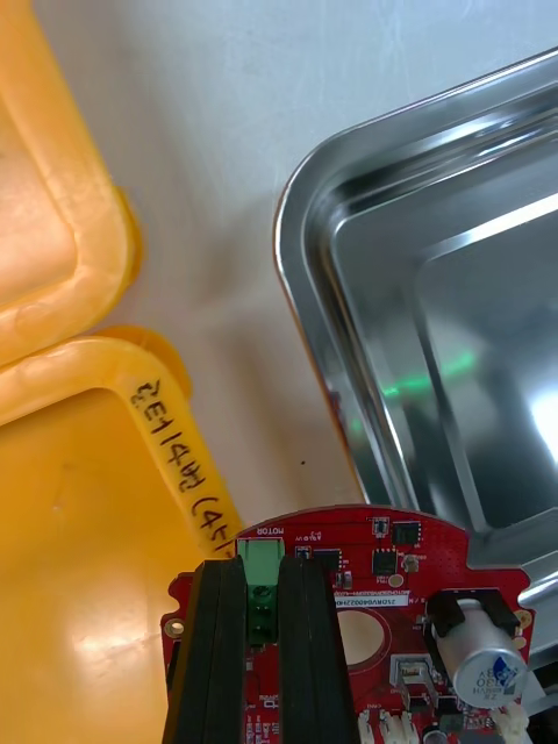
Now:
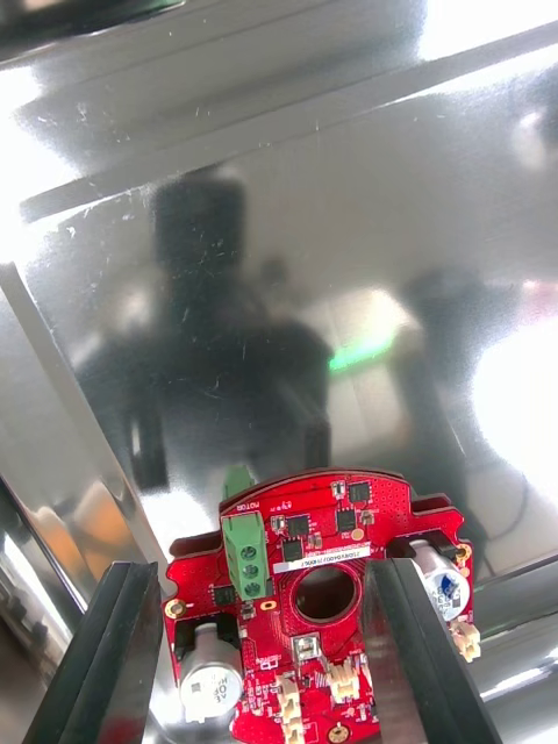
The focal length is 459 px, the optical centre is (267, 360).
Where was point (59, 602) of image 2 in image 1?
[403, 478]
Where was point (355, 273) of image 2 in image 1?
out of view
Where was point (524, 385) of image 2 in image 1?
out of view
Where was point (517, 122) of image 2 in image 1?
out of view
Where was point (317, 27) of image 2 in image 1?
out of view
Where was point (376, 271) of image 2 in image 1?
out of view
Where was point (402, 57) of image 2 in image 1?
out of view
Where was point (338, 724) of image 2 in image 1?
out of view
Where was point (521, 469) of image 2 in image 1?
out of view
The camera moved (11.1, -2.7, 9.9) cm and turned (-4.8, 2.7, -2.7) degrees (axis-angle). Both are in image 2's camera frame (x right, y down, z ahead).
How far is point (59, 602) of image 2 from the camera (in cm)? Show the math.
In image 1: (403, 478)
Lens distortion: small
Without the rotation = (403, 478) rotated by (4.8, -2.7, 2.7) degrees = (373, 442)
Parallax in x = 373 − 59 = 314 px
Pixels from centre = 373 − 267 = 106 px
Depth = (focal length × move right − pixels from centre × move ahead) ÷ parallax = (459 × 11.1 − 106 × 9.9) ÷ 314 = (5094.9 − 1049.4) ÷ 314 = 4045.5 ÷ 314 = 12.9 cm
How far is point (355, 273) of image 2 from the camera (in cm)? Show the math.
In image 1: out of view, so can't triangulate
Depth ≈ 11.1 cm
